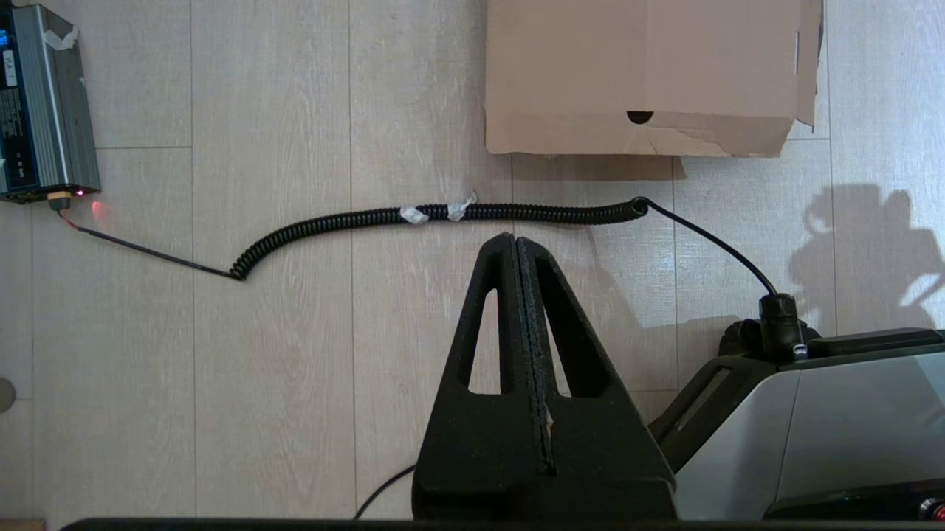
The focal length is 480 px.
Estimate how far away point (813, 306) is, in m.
0.623
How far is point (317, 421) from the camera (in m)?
0.639
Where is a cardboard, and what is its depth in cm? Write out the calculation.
Location: (595, 61)
Edge pixels: (486, 78), (815, 78)
Apparent span = 815 - 486 = 329 px
Actual span ≈ 34.5 cm
Depth = focal length · actual span / apparent span = 480 · 34.5 / 329 = 50.3 cm
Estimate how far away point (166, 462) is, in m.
0.646
